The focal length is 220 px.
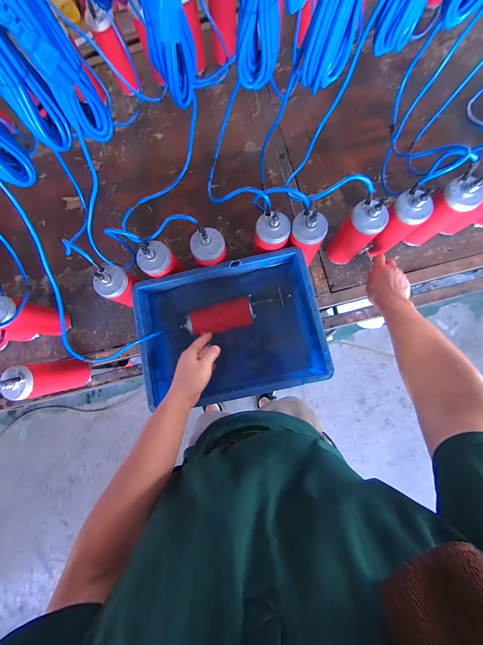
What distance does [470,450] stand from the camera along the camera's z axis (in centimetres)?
24.9

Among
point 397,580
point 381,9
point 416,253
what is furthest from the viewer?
point 416,253

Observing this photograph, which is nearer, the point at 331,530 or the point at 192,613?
the point at 192,613

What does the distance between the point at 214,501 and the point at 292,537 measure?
9.1cm

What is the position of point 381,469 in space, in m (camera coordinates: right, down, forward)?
(0.765, 0.804, 1.227)

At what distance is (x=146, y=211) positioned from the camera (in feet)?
2.237

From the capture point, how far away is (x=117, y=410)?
4.598 ft

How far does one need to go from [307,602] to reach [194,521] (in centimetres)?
12.6

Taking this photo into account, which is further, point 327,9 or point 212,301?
point 212,301

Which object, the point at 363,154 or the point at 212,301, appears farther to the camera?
the point at 363,154

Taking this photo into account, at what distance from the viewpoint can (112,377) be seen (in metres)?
0.639

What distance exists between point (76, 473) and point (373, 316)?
1.861 m

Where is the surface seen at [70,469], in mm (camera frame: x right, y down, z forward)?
(-1069, 916, 1403)

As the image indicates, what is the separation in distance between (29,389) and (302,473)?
57.2 cm

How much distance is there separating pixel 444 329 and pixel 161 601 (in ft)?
5.615

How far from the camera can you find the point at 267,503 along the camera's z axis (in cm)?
24.3

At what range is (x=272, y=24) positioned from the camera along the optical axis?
0.307m

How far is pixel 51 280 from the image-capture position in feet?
1.582

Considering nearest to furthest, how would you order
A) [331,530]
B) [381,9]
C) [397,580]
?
[397,580] < [331,530] < [381,9]

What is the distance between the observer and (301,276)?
1.654 ft

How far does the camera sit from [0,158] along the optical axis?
1.120 ft

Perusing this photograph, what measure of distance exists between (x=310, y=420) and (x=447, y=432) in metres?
0.306

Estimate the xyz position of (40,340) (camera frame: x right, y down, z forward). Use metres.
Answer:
(-0.599, 0.053, 0.669)
